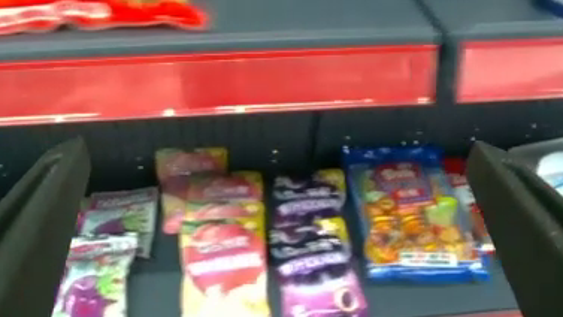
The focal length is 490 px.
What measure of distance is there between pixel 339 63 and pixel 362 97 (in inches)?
1.13

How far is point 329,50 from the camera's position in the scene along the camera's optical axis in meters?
0.331

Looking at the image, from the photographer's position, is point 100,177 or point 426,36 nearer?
point 426,36

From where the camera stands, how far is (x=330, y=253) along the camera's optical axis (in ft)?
2.227

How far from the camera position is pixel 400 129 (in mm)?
799

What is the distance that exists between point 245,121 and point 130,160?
0.622 feet

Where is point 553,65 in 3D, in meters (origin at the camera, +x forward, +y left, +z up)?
(0.350, -0.181, 0.062)

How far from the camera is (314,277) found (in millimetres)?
650

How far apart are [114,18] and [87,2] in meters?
0.020

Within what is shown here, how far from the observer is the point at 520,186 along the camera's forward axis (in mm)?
111

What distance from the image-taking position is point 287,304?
62.5cm

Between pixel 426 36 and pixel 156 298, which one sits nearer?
pixel 426 36

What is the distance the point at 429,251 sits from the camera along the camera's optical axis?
67.6 cm

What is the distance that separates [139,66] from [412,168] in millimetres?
552

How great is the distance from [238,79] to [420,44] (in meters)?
0.122

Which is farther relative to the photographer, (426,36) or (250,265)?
(250,265)

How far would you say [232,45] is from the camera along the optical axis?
32.0 cm

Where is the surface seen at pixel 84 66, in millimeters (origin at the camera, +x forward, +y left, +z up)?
(306, 124, 57)

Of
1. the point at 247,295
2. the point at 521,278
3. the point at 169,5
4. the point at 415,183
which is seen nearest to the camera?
the point at 521,278

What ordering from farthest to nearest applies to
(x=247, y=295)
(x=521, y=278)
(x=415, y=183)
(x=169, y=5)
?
(x=415, y=183), (x=247, y=295), (x=169, y=5), (x=521, y=278)

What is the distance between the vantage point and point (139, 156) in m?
0.751

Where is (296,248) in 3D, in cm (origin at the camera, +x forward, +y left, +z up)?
(68.2, -1.9, -12.6)

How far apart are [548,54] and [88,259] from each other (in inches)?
21.77
